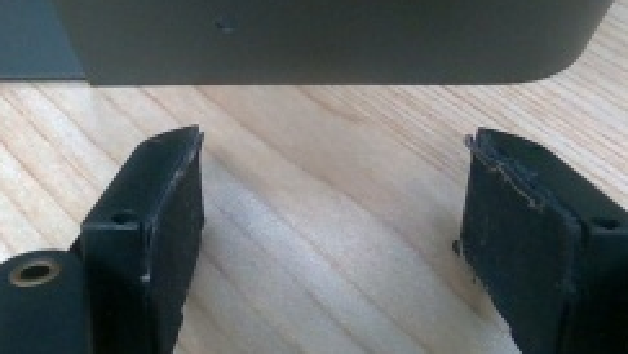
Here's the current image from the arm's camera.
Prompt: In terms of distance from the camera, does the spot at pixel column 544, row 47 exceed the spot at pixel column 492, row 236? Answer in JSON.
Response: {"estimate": true}

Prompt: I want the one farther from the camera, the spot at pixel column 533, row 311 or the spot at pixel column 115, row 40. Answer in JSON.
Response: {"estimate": "spot at pixel column 115, row 40"}

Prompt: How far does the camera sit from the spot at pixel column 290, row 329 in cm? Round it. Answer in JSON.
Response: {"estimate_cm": 10}

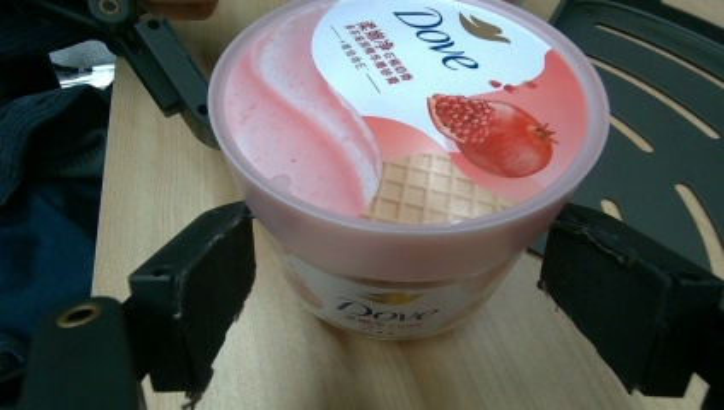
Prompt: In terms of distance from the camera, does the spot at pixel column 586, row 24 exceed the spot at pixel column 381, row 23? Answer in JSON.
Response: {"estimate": true}

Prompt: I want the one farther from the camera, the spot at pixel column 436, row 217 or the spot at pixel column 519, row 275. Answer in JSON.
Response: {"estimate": "spot at pixel column 519, row 275"}

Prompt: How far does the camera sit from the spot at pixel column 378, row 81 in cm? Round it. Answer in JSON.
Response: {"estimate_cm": 8}

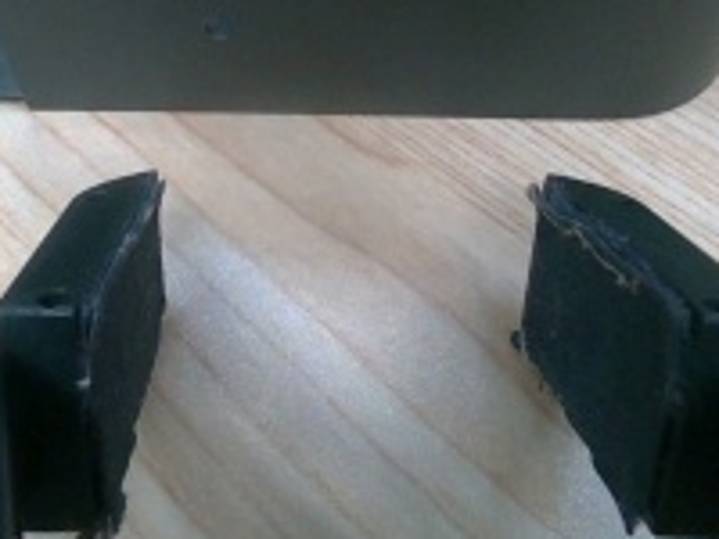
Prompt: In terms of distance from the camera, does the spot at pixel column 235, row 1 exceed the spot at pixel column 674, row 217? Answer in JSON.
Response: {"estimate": false}

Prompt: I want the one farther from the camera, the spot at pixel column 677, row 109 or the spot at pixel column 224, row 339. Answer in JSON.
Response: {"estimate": "spot at pixel column 677, row 109"}

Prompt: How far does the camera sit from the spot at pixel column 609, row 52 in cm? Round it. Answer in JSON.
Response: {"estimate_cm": 12}

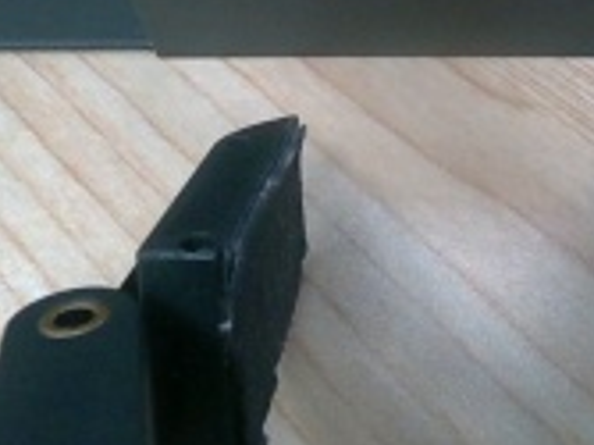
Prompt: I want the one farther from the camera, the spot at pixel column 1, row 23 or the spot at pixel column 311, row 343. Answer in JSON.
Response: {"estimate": "spot at pixel column 1, row 23"}

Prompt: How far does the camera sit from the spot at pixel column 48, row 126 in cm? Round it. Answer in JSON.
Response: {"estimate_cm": 13}

